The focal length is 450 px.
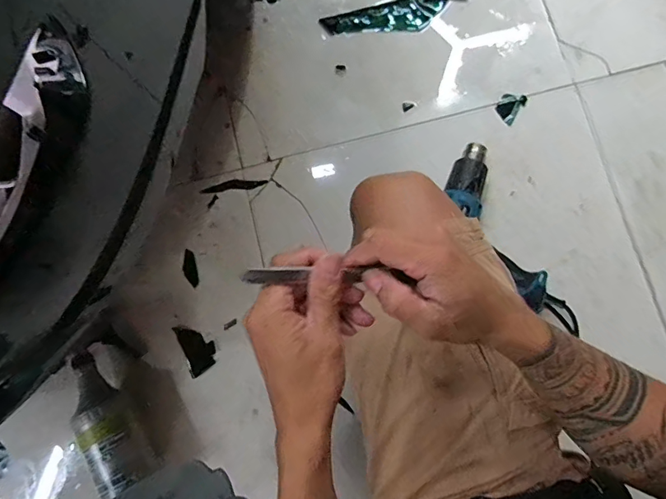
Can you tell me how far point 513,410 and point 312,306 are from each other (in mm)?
232

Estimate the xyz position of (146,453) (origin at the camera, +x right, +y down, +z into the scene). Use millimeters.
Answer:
(-280, 307, 672)

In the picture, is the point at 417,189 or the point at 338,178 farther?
the point at 338,178

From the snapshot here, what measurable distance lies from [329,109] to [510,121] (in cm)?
32.1

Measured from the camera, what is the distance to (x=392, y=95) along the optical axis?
80.4cm

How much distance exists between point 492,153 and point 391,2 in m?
0.342

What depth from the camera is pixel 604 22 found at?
825 mm

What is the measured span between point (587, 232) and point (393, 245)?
1.978ft

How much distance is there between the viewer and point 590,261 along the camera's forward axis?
0.746 meters

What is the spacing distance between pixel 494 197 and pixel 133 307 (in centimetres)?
64.5

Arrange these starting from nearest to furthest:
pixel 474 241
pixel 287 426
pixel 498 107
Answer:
pixel 287 426 < pixel 474 241 < pixel 498 107

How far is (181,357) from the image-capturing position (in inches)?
29.46

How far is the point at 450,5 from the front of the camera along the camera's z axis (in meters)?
0.832

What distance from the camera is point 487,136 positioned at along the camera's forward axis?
0.780 meters

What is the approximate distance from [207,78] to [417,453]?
0.674 m

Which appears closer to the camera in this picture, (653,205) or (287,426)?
(287,426)

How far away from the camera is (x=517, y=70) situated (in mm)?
795

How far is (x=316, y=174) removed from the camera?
31.00 inches

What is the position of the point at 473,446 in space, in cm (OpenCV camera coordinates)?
(12.6, 17.8, 40.5)

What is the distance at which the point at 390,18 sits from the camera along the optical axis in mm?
828

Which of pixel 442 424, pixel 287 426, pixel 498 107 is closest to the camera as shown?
pixel 287 426

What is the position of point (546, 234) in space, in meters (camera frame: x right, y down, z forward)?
(0.361, -0.026, 0.757)

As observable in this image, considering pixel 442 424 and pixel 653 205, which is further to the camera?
pixel 653 205
